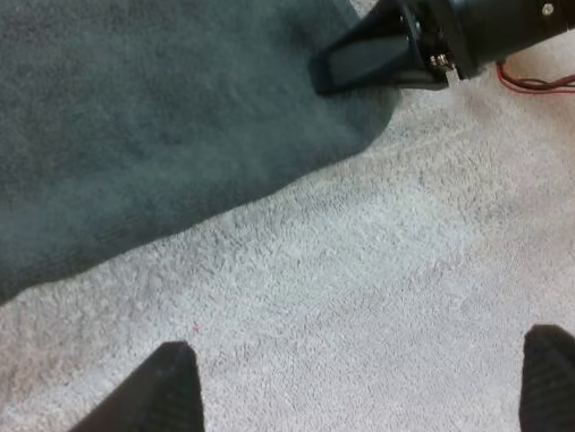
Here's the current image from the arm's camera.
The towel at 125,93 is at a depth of 0.340 m.
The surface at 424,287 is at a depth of 0.397 m.
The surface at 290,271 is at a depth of 0.357 m.
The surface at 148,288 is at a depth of 0.317 m.
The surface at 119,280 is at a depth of 0.312 m.
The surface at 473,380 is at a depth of 0.395 m.
